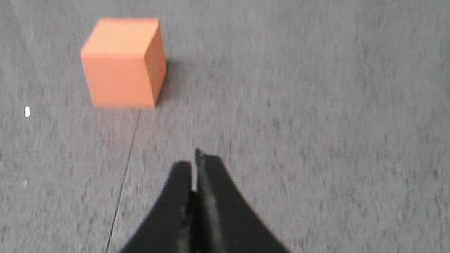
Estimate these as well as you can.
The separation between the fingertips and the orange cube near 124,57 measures 31.2 centimeters.
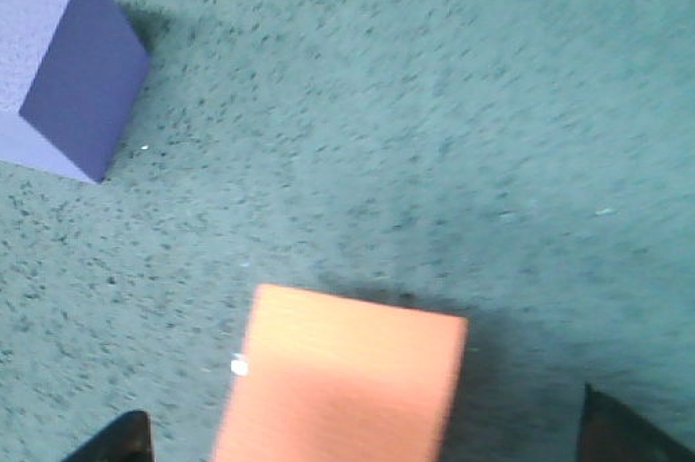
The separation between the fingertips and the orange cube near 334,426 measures 6.3 centimeters.
